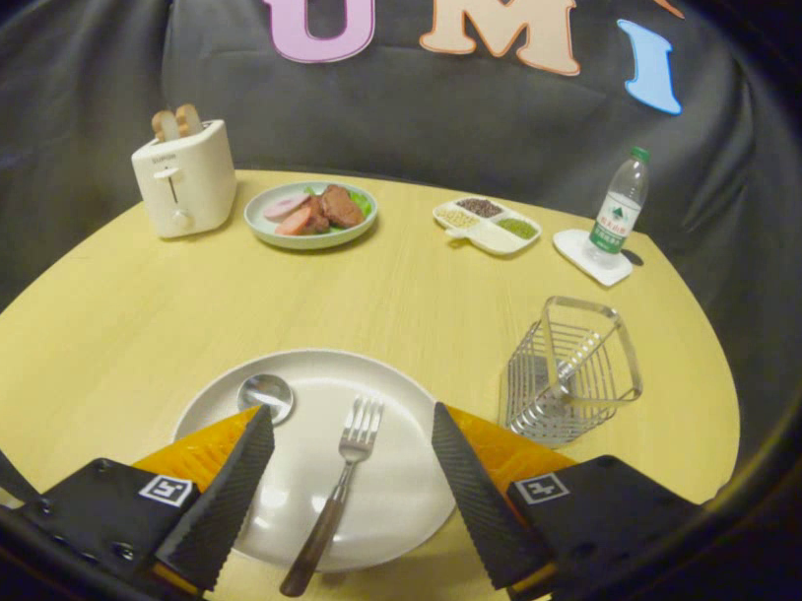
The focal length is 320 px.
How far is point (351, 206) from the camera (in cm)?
49.8
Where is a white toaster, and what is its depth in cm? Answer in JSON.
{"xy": [184, 171], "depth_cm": 39.7}
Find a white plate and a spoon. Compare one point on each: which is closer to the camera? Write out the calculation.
White plate: pixel (360, 229), depth ≈ 44.7 cm
Spoon: pixel (263, 391), depth ≈ 25.5 cm
Comparison: 25.5 < 44.7
Answer: spoon
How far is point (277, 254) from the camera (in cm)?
44.1
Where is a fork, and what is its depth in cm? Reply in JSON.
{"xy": [368, 408], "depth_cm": 25.8}
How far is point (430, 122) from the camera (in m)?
0.590
